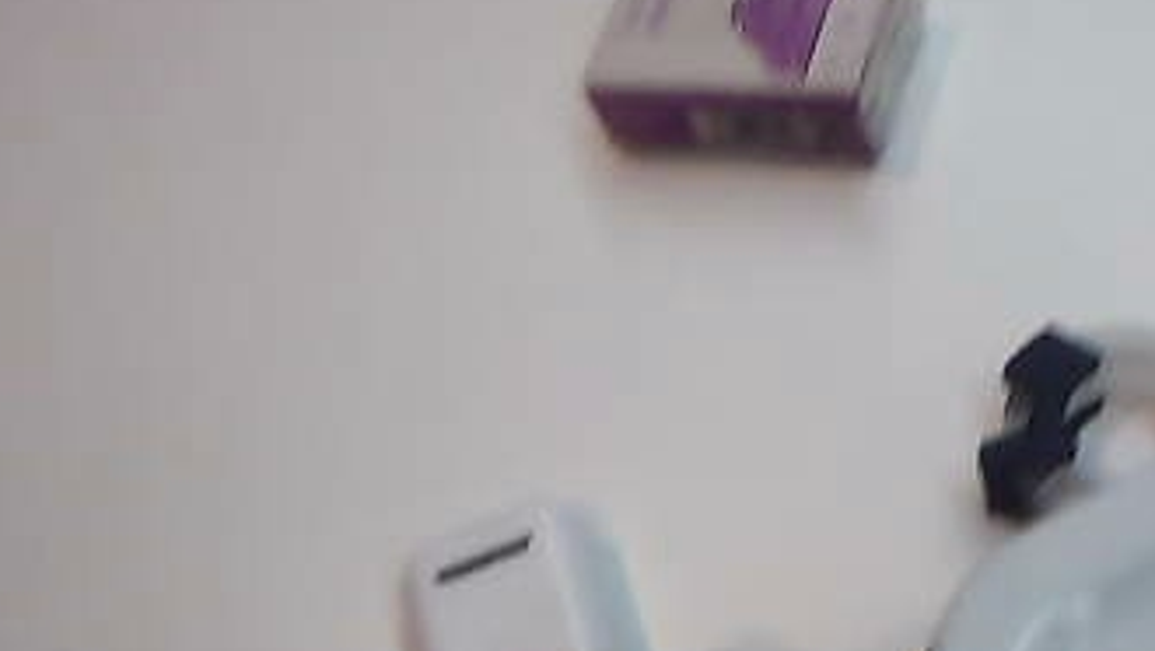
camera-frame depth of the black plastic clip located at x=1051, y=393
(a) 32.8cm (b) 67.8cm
a
